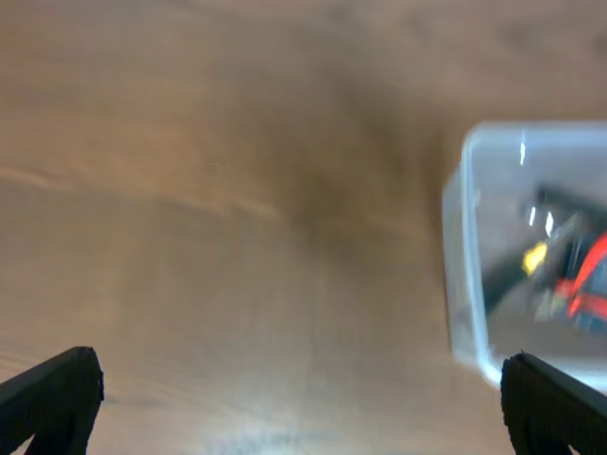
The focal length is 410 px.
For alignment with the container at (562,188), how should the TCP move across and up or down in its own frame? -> 252mm right, 67mm down
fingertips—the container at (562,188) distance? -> around 398mm
